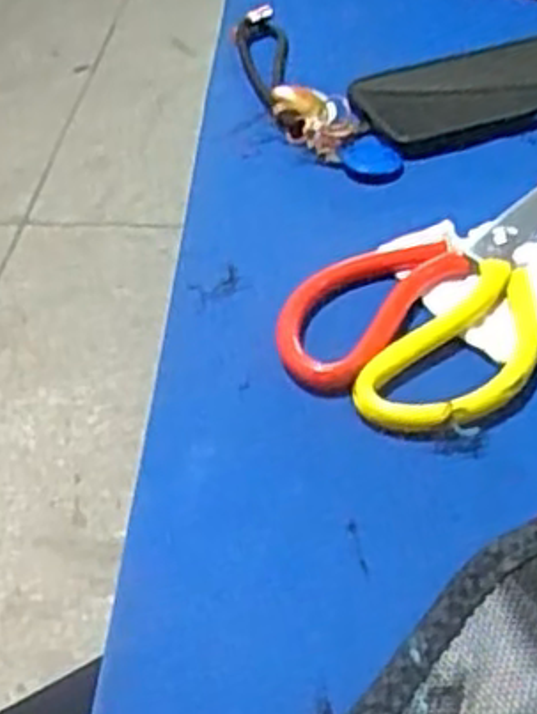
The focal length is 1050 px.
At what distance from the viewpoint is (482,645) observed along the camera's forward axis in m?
0.342

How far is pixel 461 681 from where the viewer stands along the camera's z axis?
0.335 meters

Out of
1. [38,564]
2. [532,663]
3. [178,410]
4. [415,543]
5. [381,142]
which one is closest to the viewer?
[532,663]

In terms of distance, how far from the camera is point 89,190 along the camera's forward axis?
2059mm

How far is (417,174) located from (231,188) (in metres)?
0.098

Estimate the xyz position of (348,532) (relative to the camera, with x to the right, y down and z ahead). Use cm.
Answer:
(2.9, 6.5, 38.3)

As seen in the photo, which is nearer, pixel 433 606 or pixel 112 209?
pixel 433 606

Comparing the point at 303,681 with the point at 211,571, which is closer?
the point at 303,681

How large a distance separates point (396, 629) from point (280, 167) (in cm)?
30.2

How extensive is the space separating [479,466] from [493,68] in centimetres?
30.7

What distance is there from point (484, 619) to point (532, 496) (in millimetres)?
63

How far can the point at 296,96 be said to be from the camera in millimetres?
613

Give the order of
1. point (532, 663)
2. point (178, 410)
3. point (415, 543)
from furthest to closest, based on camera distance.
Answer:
point (178, 410) > point (415, 543) > point (532, 663)

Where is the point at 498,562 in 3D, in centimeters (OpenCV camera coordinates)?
(8.0, 7.2, 36.3)

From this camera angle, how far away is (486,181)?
21.55 inches

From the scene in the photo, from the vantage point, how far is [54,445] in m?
1.456

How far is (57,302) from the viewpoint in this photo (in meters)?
1.703

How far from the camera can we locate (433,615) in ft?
1.155

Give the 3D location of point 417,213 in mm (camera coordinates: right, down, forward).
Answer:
(73, -70, 523)

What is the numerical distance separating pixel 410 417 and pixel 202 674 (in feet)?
0.449

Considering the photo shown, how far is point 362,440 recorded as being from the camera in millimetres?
421

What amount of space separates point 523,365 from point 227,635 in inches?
6.80

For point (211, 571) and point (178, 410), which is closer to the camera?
point (211, 571)
